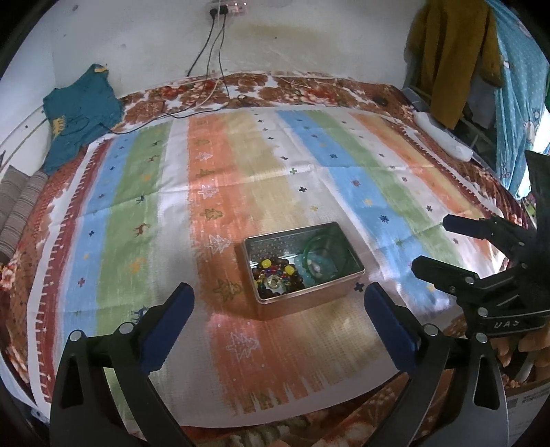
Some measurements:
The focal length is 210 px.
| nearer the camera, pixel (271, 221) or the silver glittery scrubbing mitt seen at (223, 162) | Silver glittery scrubbing mitt not found |
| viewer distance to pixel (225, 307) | 25.9cm |
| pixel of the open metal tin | (303, 303) |
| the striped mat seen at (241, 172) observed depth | 45.2cm |
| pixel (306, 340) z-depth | 23.9cm |
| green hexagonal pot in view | No |
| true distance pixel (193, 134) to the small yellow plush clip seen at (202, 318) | No small yellow plush clip in this image |
